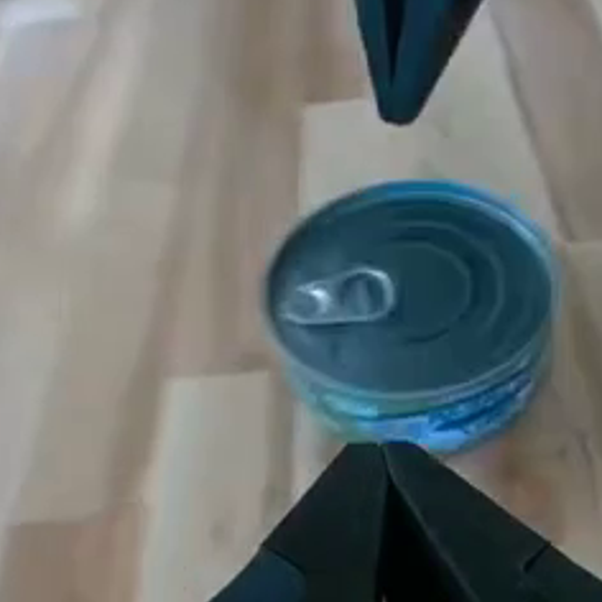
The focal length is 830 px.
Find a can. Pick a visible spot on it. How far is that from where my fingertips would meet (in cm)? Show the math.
Where the fingertips would meet: at (388, 484), depth ≈ 11.0 cm
Can: at (411, 276), depth ≈ 24.1 cm
Ahead = object depth − fingertip depth = 24.1 − 11.0 = 13.1 cm
Right of the fingertips ≈ 1.9 cm
Down from the fingertips ≈ -3.7 cm
Distance = √(ahead² + right² + down²) = √(13.1² + 1.9² + (-3.7)²) = 13.7 cm
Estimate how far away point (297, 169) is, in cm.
33.7
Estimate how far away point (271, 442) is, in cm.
25.3
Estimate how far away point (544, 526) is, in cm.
22.1
